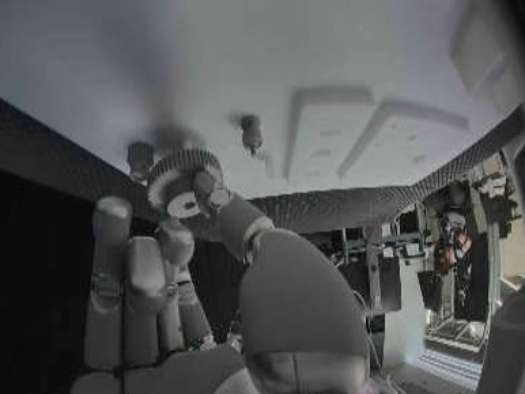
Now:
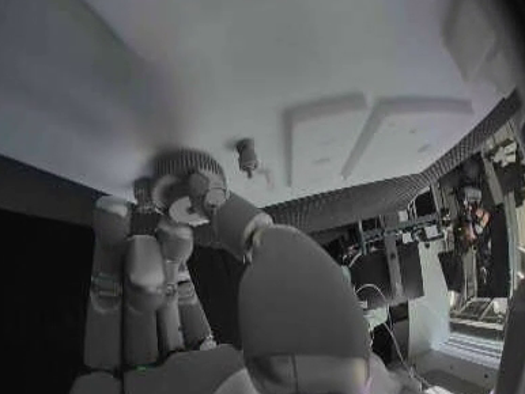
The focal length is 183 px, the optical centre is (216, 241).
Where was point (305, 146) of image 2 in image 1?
[309, 133]
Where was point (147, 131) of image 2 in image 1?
[153, 87]
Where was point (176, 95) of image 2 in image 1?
[191, 51]
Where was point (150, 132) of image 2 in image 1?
[156, 89]
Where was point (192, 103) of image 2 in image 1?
[205, 64]
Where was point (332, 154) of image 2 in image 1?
[333, 148]
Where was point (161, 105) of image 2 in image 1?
[173, 59]
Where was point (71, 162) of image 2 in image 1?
[66, 112]
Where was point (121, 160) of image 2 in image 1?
[120, 119]
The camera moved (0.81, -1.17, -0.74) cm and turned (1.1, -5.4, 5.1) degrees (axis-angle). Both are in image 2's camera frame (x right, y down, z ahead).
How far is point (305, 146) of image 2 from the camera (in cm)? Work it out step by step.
Same point in image 1: (309, 133)
Lens distortion: too large to triangulate
Depth ≈ 11.5 cm
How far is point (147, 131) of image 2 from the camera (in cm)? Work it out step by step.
Same point in image 1: (153, 87)
Lens distortion: too large to triangulate
Depth ≈ 9.6 cm
